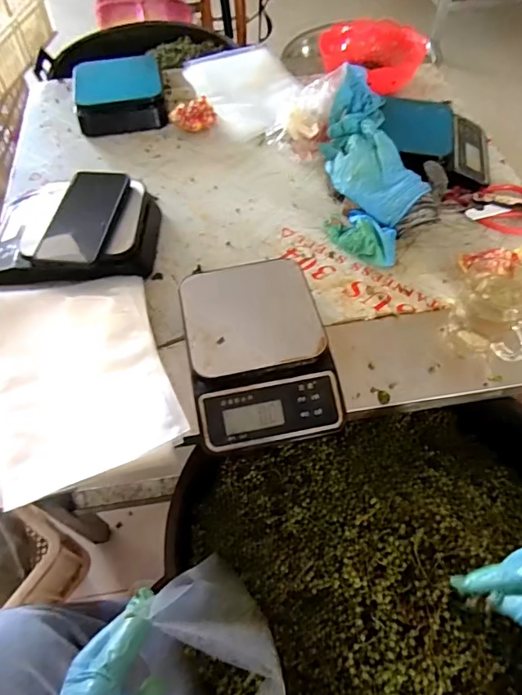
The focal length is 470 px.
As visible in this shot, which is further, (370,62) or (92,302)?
(370,62)

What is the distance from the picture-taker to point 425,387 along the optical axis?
526mm

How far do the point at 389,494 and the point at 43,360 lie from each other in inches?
16.22

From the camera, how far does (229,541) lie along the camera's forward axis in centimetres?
54.1

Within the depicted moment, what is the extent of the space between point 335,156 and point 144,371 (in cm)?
44.4

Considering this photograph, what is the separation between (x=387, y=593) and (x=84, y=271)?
483 mm

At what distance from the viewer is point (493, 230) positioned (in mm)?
654

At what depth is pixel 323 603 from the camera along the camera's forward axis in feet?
1.573

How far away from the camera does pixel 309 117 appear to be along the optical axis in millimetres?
747

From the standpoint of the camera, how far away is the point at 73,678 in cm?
29.3

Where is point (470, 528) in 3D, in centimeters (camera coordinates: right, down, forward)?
(21.3, 18.4, 47.6)

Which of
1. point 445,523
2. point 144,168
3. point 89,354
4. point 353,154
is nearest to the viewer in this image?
point 445,523

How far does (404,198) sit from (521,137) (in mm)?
1268

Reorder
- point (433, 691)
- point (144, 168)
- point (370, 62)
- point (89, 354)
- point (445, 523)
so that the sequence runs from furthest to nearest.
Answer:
point (370, 62) > point (144, 168) > point (89, 354) > point (445, 523) > point (433, 691)

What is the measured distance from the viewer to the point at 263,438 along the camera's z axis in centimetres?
47.9

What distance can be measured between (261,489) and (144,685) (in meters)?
0.255

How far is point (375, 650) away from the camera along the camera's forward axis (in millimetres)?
426

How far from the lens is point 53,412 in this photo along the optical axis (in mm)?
487

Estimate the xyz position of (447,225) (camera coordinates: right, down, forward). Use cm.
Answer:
(26.2, -17.2, 66.0)

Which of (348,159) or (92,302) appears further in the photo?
(348,159)

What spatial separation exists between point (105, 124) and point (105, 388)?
51.7 centimetres

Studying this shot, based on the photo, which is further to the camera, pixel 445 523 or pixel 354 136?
pixel 354 136

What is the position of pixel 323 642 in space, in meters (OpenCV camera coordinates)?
(0.061, 0.286, 0.455)
